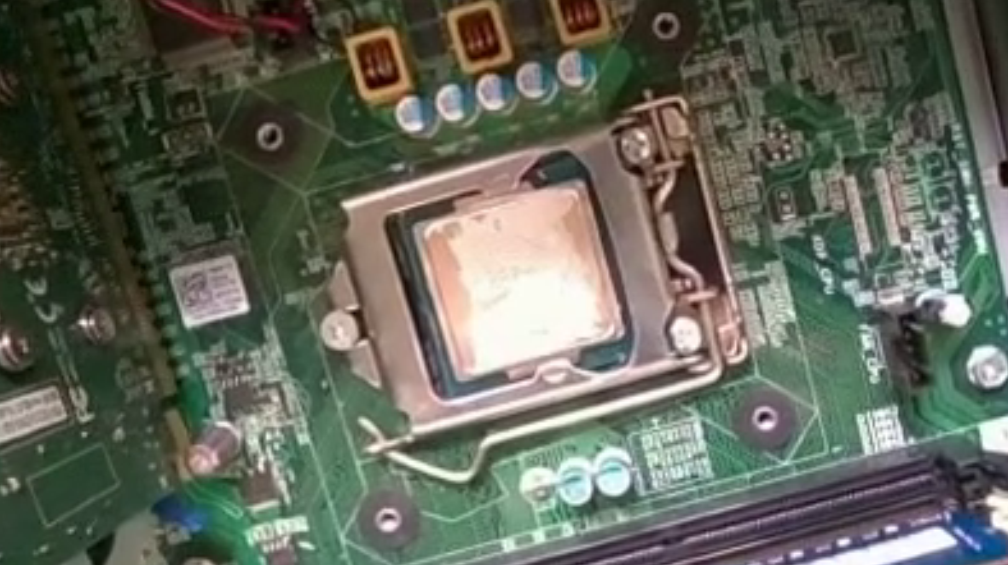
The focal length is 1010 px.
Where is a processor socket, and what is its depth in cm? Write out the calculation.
Location: (535, 290)
Opposite edges: (349, 358), (720, 240)
Size in the image = √((720 − 349)² + (358 − 240)²) = 389 px
Real size ≈ 7.2 cm
Distance from the camera = focal length × real size ÷ size in the image = 1010 × 7.2 ÷ 389 = 18.7 cm
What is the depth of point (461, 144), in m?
0.18
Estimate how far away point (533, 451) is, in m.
0.19
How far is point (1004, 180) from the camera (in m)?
0.20
